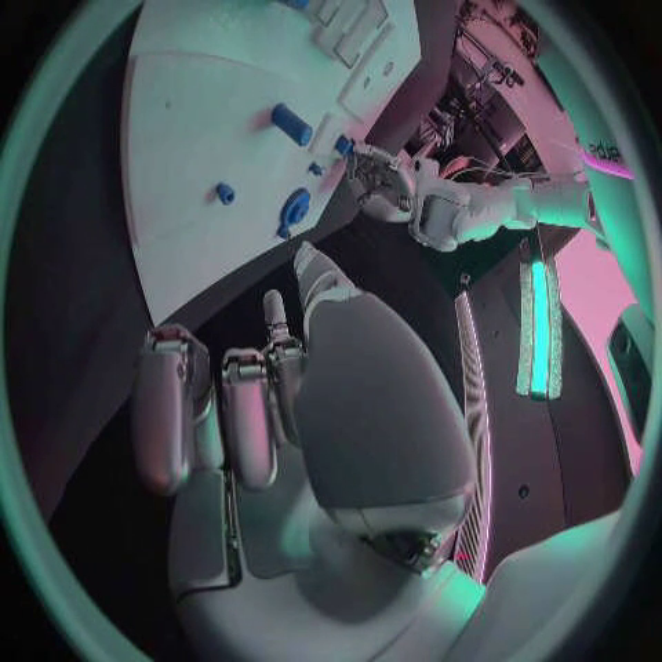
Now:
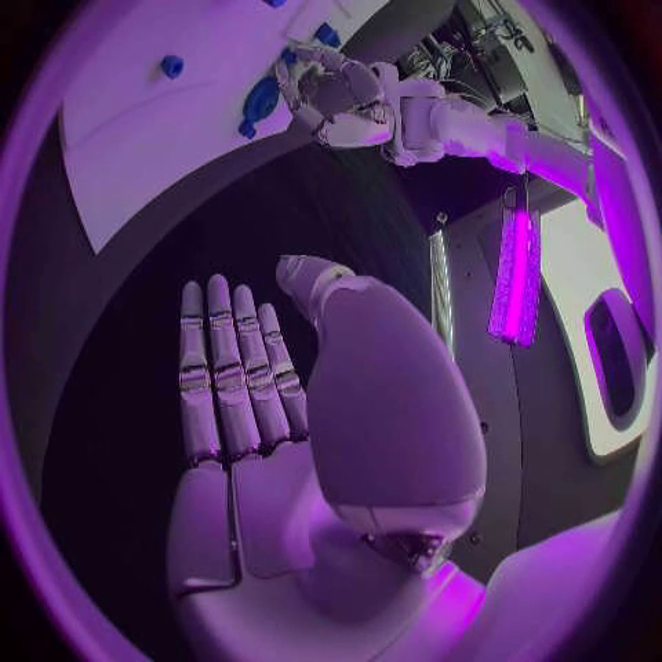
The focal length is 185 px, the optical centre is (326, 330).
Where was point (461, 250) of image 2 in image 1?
[487, 310]
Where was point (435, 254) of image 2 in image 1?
[461, 317]
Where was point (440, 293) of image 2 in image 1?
[470, 358]
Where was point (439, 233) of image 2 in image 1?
[463, 295]
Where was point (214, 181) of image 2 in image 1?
[255, 273]
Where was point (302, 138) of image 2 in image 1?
[330, 228]
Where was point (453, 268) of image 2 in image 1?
[480, 329]
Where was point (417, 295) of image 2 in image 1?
[447, 365]
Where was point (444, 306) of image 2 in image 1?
[475, 372]
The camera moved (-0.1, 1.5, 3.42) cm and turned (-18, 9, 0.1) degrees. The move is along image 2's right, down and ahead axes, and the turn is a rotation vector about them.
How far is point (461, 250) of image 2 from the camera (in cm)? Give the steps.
In image 1: (487, 310)
Lens distortion: too large to triangulate
Estimated depth: about 212.8 cm
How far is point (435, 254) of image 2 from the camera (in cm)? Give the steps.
In image 1: (461, 317)
Lens distortion: too large to triangulate
Estimated depth: about 253.2 cm
